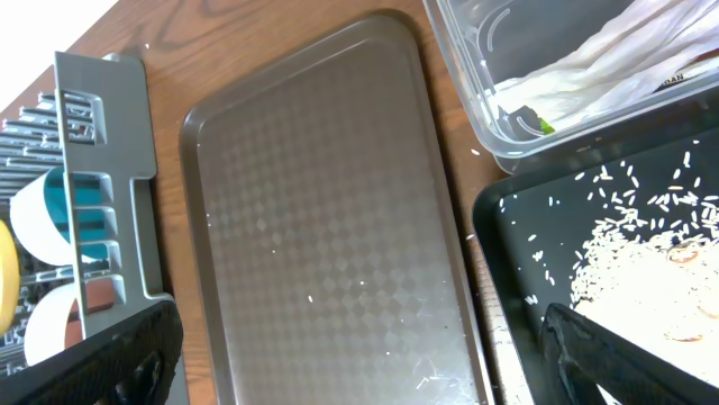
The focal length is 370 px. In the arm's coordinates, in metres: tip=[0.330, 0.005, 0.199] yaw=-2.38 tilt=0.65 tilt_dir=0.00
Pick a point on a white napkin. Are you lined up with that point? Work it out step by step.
White napkin: at (629, 51)
Spot straight below the gripper: (477, 254)
Gap right in the image ≈ 0.083 m
Gap up in the image ≈ 0.122 m
Image right, in the arm's axes = (cos(yaw), sin(yaw)) = (cos(-2.38), sin(-2.38)) = (-0.724, -0.690)
Image up, in the arm's axes = (-sin(yaw), cos(yaw)) = (0.690, -0.724)
Move = gap right * image right + gap up * image up = 0.083 * (-0.724, -0.690) + 0.122 * (0.690, -0.724) = (0.024, -0.146) m
Goal = tip + move = (0.330, 0.005) + (0.024, -0.146) = (0.354, -0.141) m
Length of the move = sqrt(0.024^2 + (-0.146)^2) = 0.148 m
Lined up (within 0.02 m)? 0.148 >= 0.02, so no
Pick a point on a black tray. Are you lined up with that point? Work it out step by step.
Black tray: at (510, 221)
Spot straight below the gripper: (477, 254)
Gap right in the image ≈ 0.016 m
Gap up in the image ≈ 0.022 m
Image right, in the arm's axes = (cos(yaw), sin(yaw)) = (cos(-2.38), sin(-2.38)) = (-0.724, -0.690)
Image up, in the arm's axes = (-sin(yaw), cos(yaw)) = (0.690, -0.724)
Move = gap right * image right + gap up * image up = 0.016 * (-0.724, -0.690) + 0.022 * (0.690, -0.724) = (0.004, -0.027) m
Goal = tip + move = (0.330, 0.005) + (0.004, -0.027) = (0.334, -0.022) m
Length of the move = sqrt(0.004^2 + (-0.027)^2) = 0.027 m
Lined up (within 0.02 m)? 0.027 >= 0.02, so no
